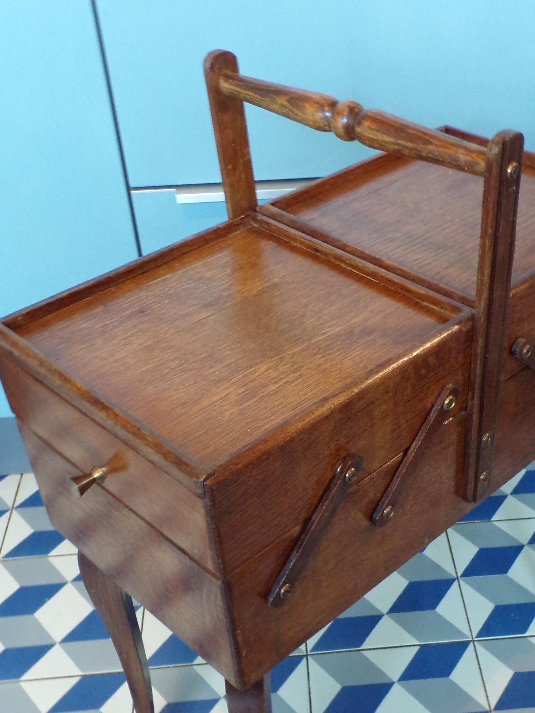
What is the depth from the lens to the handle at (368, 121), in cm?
61.7
